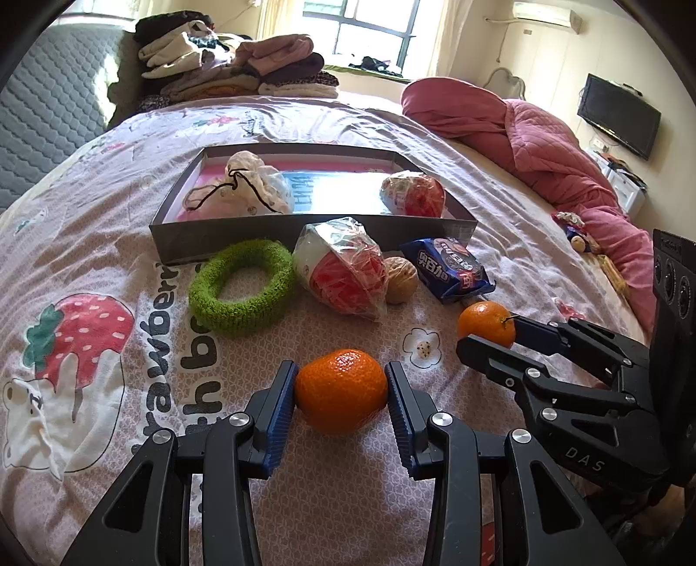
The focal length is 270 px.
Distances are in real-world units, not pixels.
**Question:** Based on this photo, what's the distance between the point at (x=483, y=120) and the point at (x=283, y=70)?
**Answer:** ~859 mm.

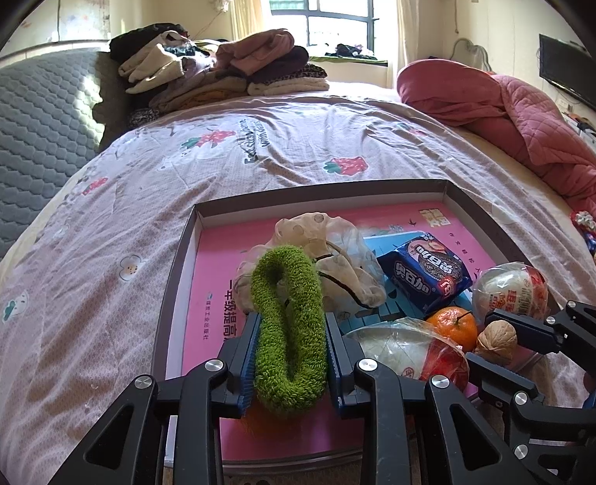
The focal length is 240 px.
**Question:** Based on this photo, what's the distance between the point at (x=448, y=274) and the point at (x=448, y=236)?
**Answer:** ~87 mm.

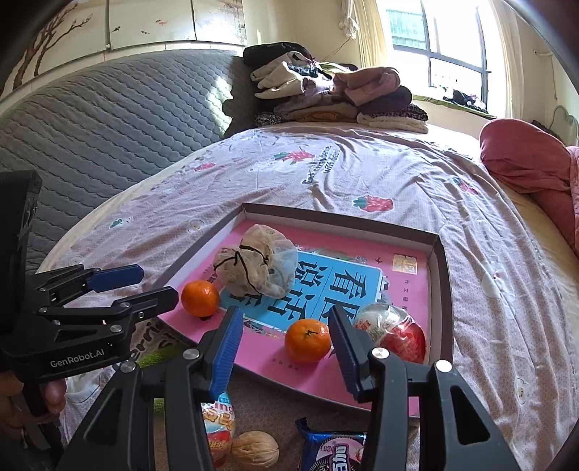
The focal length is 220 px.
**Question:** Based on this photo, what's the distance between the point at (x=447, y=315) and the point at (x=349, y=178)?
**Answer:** ~355 mm.

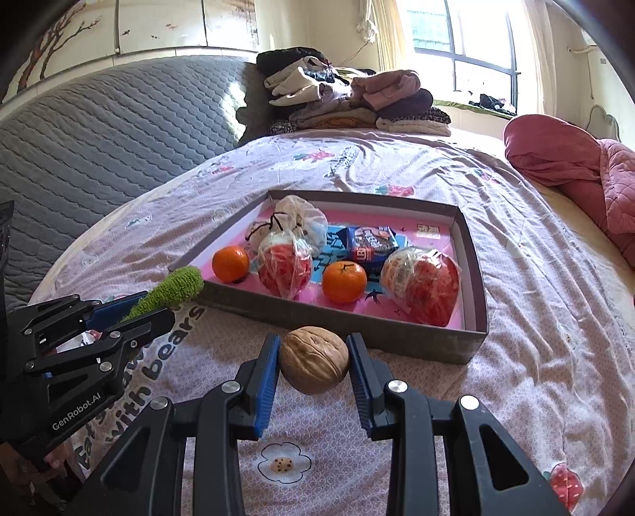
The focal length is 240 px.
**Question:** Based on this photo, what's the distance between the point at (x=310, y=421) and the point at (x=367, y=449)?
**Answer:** ~41 mm.

